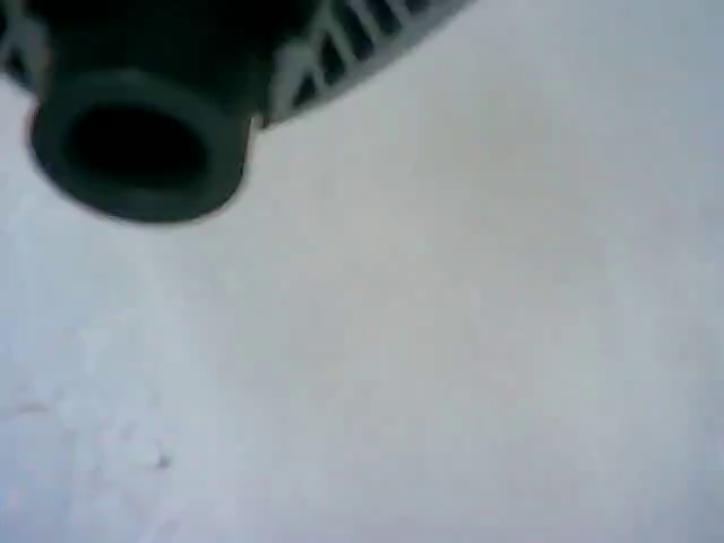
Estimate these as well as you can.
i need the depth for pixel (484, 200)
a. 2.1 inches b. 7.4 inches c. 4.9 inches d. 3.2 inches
b
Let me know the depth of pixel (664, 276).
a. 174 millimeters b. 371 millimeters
a
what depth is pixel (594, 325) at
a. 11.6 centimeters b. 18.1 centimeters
b
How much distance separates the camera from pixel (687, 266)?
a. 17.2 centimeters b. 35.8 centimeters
a
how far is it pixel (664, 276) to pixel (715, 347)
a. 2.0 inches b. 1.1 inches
b
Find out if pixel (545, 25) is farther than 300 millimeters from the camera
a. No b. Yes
a
